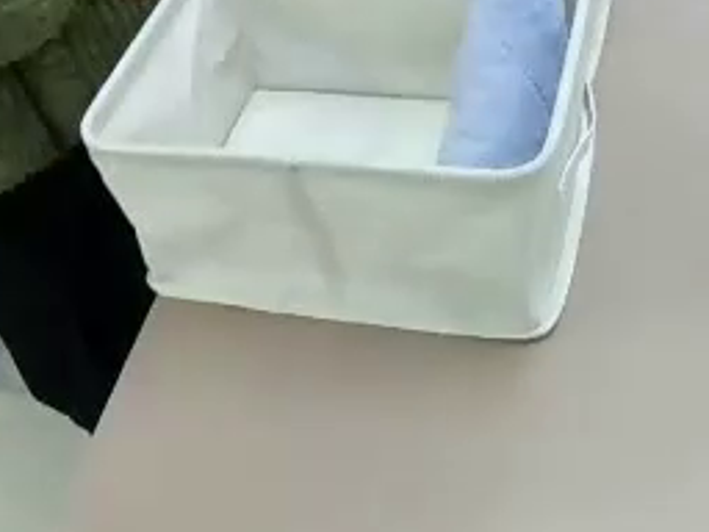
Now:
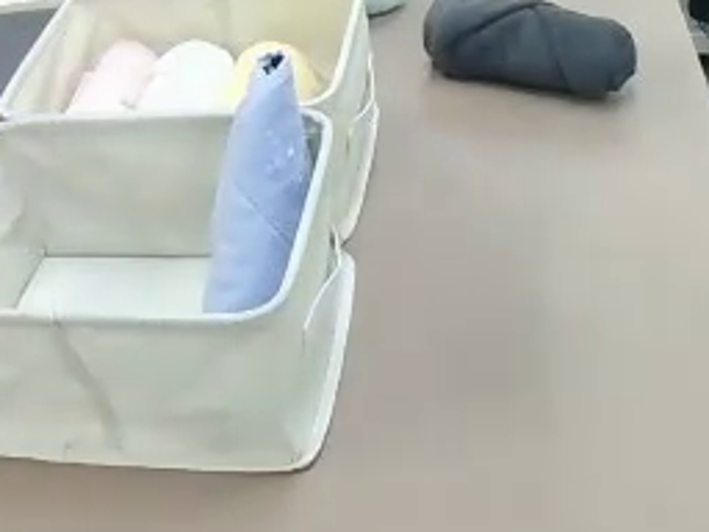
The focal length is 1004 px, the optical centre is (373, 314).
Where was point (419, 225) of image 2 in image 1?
[661, 82]
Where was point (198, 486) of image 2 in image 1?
[424, 348]
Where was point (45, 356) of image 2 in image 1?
[267, 200]
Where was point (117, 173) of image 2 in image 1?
[344, 3]
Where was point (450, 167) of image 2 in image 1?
[691, 22]
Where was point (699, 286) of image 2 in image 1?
out of view
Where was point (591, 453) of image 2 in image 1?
out of view
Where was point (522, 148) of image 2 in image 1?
out of view
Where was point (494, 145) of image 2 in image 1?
out of view
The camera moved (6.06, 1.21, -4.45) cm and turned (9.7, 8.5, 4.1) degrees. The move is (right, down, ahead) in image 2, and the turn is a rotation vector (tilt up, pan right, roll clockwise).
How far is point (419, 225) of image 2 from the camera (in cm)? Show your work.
Match in image 1: (661, 82)
Lens distortion: too large to triangulate
Depth by eye ≈ 82.0 cm
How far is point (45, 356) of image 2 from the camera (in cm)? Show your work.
Match in image 1: (267, 200)
Lens distortion: too large to triangulate
Depth by eye ≈ 59.7 cm
